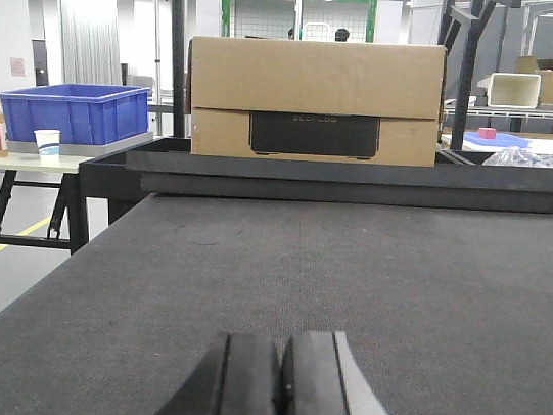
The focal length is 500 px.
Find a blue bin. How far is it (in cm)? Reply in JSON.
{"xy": [77, 111], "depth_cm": 143.9}
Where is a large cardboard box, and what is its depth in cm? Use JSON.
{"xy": [314, 99], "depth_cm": 91.8}
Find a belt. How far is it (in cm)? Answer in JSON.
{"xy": [365, 277], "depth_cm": 60.5}
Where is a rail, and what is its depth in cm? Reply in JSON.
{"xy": [365, 170], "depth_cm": 91.2}
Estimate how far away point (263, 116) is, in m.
0.929
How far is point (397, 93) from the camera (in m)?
0.912
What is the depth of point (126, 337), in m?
0.455
